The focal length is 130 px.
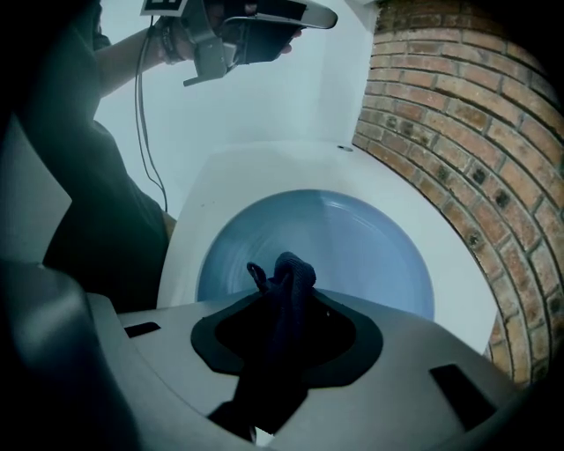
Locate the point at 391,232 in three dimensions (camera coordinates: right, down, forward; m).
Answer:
(0.155, 0.014, 0.166)

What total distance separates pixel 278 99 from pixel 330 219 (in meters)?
0.50

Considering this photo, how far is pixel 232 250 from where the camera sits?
0.15 metres

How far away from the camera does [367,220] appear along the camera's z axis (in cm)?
18.4

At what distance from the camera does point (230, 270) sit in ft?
0.45

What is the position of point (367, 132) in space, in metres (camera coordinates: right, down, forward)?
(0.337, -0.375, 0.436)

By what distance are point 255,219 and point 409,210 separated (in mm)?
324

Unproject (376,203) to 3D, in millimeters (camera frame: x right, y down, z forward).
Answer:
(186, -42, 242)

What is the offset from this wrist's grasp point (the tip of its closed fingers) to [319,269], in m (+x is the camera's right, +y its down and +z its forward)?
(0.046, 0.002, 0.042)

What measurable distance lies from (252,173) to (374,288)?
307 mm

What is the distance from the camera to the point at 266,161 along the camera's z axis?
1.107ft

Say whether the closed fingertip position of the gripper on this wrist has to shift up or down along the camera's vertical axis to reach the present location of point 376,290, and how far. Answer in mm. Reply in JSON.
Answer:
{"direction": "down", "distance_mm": 27}

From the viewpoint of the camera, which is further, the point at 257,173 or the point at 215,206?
the point at 257,173

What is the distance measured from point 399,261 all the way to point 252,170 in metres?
0.33

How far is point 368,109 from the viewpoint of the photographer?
392 millimetres

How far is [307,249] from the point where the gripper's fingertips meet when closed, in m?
0.07

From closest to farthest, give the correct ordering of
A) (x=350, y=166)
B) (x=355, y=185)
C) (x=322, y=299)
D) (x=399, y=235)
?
(x=322, y=299)
(x=399, y=235)
(x=355, y=185)
(x=350, y=166)

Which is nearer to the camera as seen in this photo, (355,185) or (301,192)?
(301,192)

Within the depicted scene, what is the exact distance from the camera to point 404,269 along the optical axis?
0.14 m

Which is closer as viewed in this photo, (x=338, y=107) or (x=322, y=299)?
(x=322, y=299)

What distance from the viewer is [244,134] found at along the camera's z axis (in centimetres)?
45.1

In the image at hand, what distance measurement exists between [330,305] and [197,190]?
296 millimetres

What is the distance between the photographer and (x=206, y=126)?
0.40m

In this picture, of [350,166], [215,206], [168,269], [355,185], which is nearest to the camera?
[168,269]

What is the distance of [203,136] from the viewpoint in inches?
16.57

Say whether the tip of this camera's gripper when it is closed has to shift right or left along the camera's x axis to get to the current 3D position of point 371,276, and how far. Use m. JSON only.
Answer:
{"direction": "right", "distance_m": 0.112}

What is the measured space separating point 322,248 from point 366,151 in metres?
0.54
